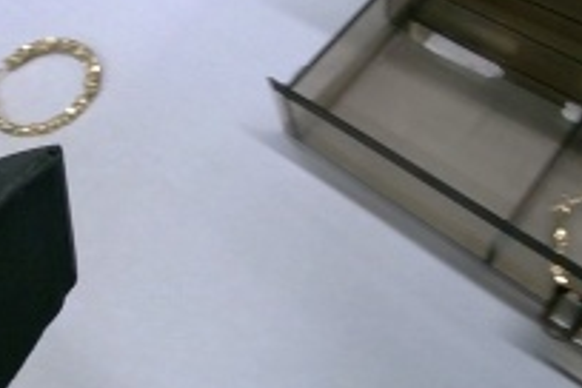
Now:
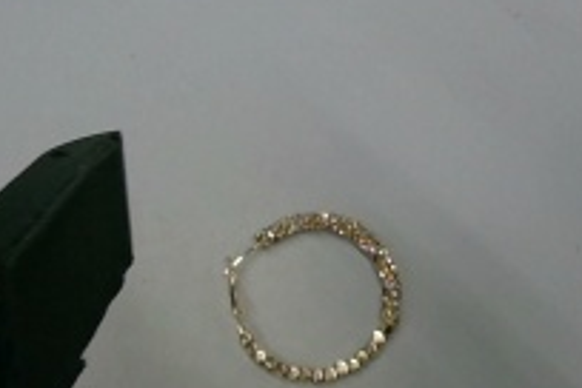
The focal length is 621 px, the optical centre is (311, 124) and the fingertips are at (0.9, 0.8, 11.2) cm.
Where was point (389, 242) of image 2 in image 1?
[96, 50]
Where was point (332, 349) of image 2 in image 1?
[52, 114]
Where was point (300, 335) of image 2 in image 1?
[32, 110]
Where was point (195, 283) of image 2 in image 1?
out of view
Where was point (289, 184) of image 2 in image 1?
[31, 31]
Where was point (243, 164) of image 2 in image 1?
[0, 24]
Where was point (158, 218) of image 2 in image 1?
out of view
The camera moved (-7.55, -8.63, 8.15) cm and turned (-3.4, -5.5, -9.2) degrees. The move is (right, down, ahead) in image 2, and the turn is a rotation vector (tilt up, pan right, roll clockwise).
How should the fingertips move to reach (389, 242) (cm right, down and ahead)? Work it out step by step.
Same point in image 1: (96, 50)
Lens distortion: small
Corrected for the turn = (96, 50) rotated by (3.4, 5.5, 9.2) degrees = (176, -13)
Parallax in y = -13 - 242 = -255 px
Pixels from centre = -13 - 124 = -137 px
Depth = (focal length × move down - pixels from centre × move ahead) / parallax = (621 × (-8.63) - (-137) × 8.15) / (-255) = (-5359.23 - (-1116.55)) / (-255) = -4242.68 / (-255) = 16.6 cm
Right of the camera = (x - centre x) × depth / focal length = (389 - 311) × 16.6 / 621 = 2.1 cm
Down from the camera = (y - centre y) × depth / focal length = (242 - 124) × 16.6 / 621 = 3.2 cm
Offset = (right, down, depth) - fingertips = (2.1, 3.2, 16.6) - (0.9, 0.8, 11.2) = (1.2, 2.4, 5.4) cm
Between the fingers? no
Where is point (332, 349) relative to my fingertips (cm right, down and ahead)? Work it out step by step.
Same point in image 1: (52, 114)
Lens distortion: small
Corrected for the turn = (52, 114) rotated by (3.4, 5.5, 9.2) degrees = (126, 43)
Parallax in y = 43 - 349 = -306 px
Pixels from centre = 43 - 124 = -81 px
Depth = (focal length × move down - pixels from centre × move ahead) / parallax = (621 × (-8.63) - (-81) × 8.15) / (-306) = (-5359.23 - (-660.15)) / (-306) = -4699.08 / (-306) = 15.4 cm
Right of the camera = (x - centre x) × depth / focal length = (332 - 311) × 15.4 / 621 = 0.5 cm
Down from the camera = (y - centre y) × depth / focal length = (349 - 124) × 15.4 / 621 = 5.6 cm
Offset = (right, down, depth) - fingertips = (0.5, 5.6, 15.4) - (0.9, 0.8, 11.2) = (-0.4, 4.8, 4.2) cm
Between the fingers? no
